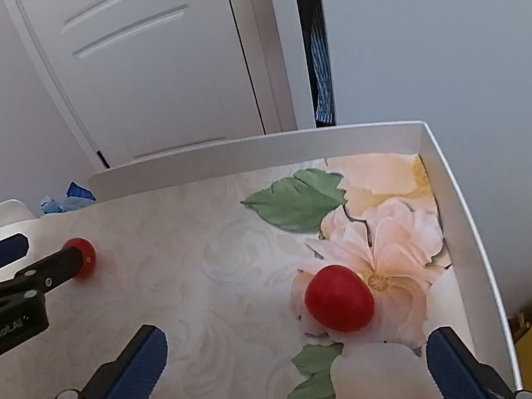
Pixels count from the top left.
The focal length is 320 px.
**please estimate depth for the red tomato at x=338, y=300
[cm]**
About 14.6 centimetres.

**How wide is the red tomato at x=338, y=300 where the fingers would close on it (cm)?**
About 3.5 centimetres.

